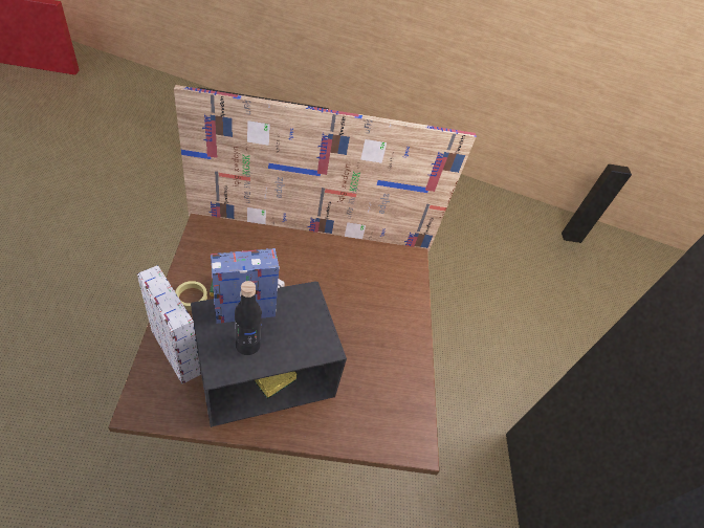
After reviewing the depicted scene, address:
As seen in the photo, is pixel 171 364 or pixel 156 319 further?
pixel 171 364

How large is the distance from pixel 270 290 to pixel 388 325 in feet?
1.677

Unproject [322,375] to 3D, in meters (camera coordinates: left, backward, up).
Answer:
(0.084, -1.438, -0.316)

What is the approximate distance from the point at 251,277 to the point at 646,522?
51.38 inches

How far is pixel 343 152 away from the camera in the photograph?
1.547 meters

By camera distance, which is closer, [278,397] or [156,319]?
[156,319]

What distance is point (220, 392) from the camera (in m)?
1.356

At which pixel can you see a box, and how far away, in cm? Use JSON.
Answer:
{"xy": [170, 324], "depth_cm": 116.9}

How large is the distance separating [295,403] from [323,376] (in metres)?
0.113

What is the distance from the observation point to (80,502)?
6.148 ft

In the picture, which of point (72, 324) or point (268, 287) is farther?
point (72, 324)

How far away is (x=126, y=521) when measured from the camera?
6.105ft

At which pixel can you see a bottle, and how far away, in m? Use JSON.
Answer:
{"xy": [247, 321], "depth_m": 1.104}

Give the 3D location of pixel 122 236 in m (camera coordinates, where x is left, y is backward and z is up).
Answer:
(1.251, -2.722, 0.151)

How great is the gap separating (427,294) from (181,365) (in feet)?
2.675

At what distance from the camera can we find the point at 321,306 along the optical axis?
1.337 meters

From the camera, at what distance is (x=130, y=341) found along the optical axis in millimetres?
2332

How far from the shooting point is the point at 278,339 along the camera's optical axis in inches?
49.26

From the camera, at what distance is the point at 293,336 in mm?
1264
